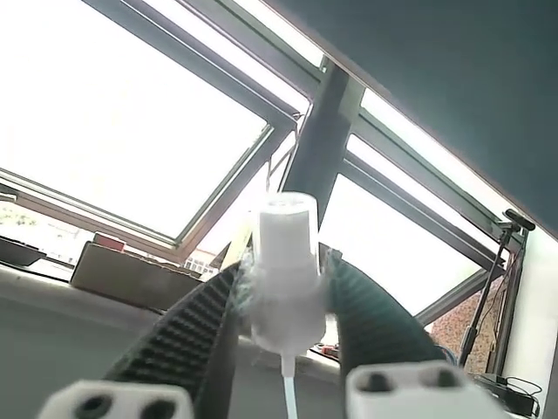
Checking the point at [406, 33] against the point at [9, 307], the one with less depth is the point at [9, 307].
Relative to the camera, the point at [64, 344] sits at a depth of 45.1 centimetres.
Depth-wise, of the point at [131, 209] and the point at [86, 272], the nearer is the point at [86, 272].
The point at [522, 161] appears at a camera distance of 102.1 centimetres.
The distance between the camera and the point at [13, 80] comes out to 90.1 centimetres.
